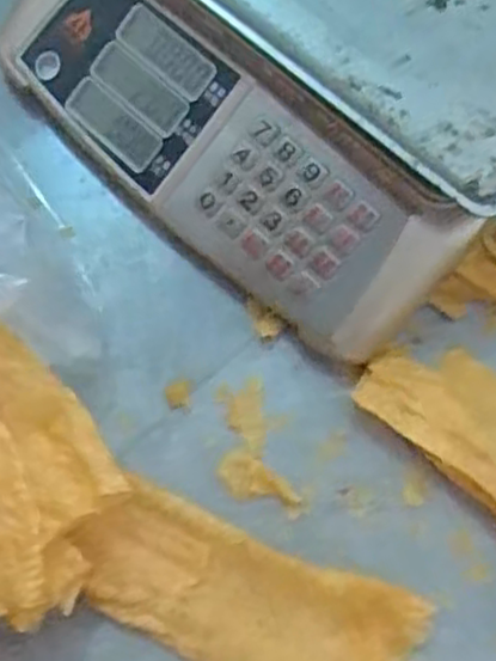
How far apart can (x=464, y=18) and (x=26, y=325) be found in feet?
1.105

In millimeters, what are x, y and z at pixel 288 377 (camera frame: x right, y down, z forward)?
(27, 30, 575)

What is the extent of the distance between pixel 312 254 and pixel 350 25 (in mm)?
146

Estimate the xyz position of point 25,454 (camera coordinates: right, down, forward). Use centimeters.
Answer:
(-12.8, 7.1, 51.0)

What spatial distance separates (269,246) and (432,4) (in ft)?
0.614

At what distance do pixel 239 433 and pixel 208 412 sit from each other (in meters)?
0.024

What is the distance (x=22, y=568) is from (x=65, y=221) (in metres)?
0.242

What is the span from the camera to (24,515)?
1.553ft

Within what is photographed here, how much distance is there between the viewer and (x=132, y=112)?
56.9 cm

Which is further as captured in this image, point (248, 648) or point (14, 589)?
point (248, 648)

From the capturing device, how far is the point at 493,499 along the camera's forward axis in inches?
21.32

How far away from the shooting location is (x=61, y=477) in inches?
19.64

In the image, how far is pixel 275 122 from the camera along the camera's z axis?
53.8cm

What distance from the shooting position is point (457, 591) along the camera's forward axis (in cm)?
54.8

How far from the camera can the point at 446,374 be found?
0.564 m

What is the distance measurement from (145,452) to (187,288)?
11.2 centimetres

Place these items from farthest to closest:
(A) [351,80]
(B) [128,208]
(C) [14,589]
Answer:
(B) [128,208], (A) [351,80], (C) [14,589]

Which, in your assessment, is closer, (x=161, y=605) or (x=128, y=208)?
(x=161, y=605)

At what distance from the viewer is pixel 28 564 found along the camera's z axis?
1.505 feet

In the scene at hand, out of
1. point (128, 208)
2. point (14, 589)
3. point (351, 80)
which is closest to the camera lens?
point (14, 589)

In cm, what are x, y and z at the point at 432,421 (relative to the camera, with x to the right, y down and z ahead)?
(11.5, 5.6, 55.2)

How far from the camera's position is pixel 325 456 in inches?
22.00

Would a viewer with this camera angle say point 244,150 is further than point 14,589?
Yes
